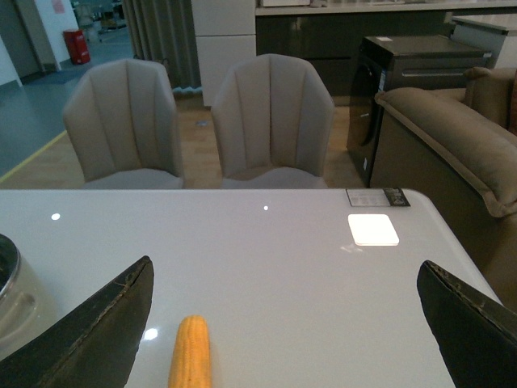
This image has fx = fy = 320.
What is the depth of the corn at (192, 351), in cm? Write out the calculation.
Actual span ≈ 4.6 cm
Endpoints: (173, 351), (210, 351)
Span in the image = 210 − 173 = 37 px
Distance from the camera = focal length × actual span ÷ span in the image = 320 × 4.6 ÷ 37 = 39.8 cm
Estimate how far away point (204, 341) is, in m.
0.412
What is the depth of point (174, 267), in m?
0.591
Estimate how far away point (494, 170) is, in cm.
97.4
